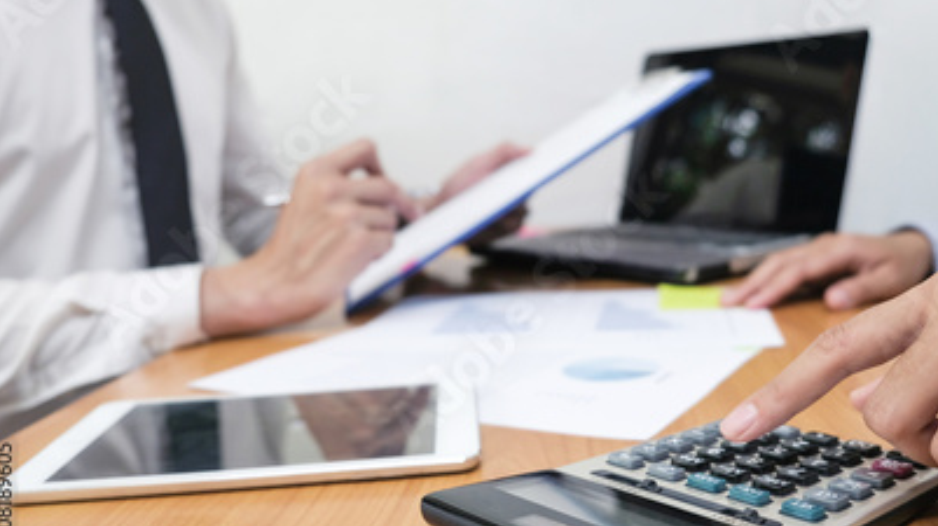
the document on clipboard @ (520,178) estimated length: 25.9cm
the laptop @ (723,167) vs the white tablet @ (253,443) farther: the laptop
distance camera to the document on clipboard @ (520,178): 74.4cm
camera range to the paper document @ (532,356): 61.3cm
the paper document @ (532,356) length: 29.5cm
